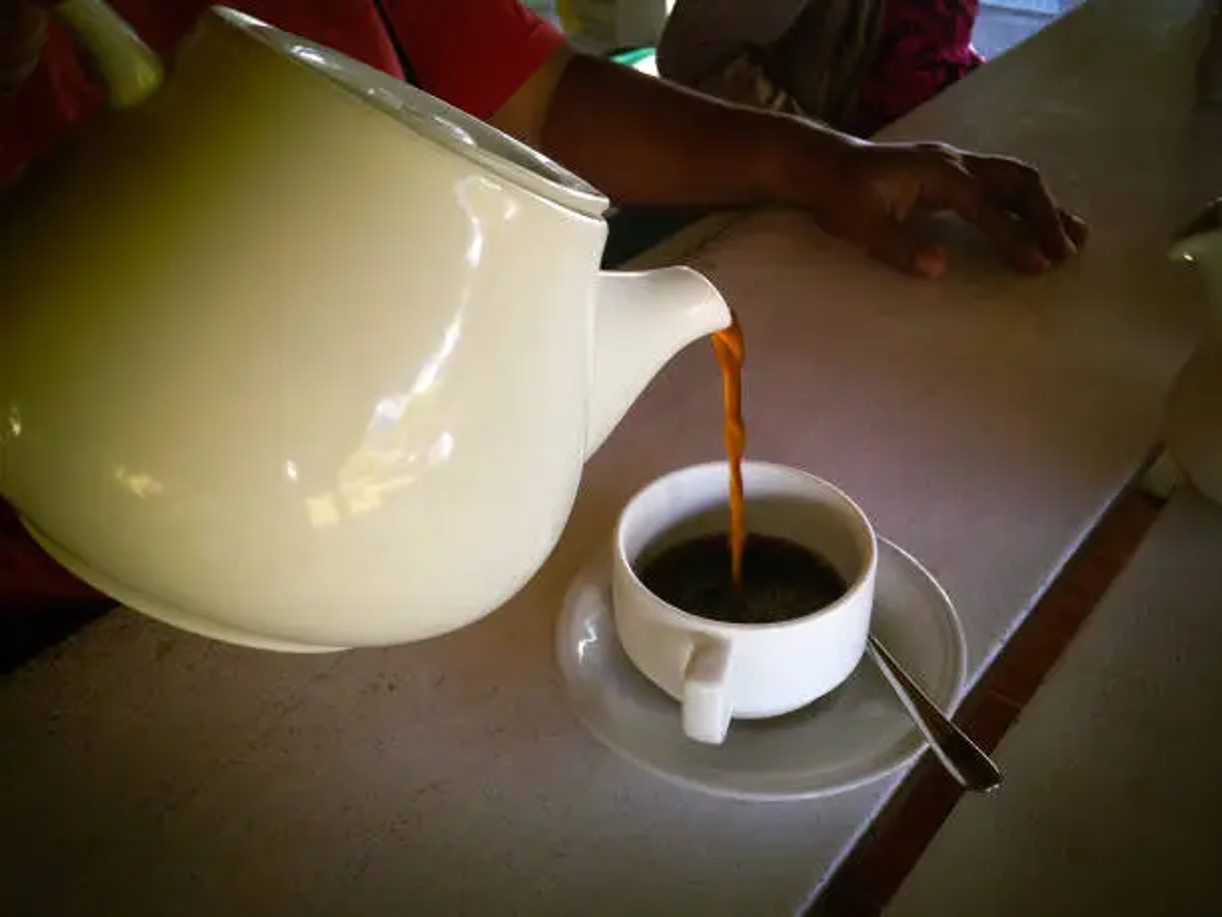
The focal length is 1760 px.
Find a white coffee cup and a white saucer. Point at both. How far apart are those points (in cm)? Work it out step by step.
White coffee cup: pixel (743, 648), depth ≈ 58.6 cm
White saucer: pixel (769, 744), depth ≈ 61.3 cm
Difference across the image ≈ 3.8 cm
Depth difference = 61.3 - 58.6 = 2.7 cm
Straight-line distance = √(difference across the image² + depth difference²) = √(3.8² + 2.7²) = 4.7 cm
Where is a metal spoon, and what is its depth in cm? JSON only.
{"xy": [937, 728], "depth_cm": 60.6}
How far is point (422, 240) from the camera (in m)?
0.50
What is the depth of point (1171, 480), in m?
0.74
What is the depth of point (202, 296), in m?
0.48
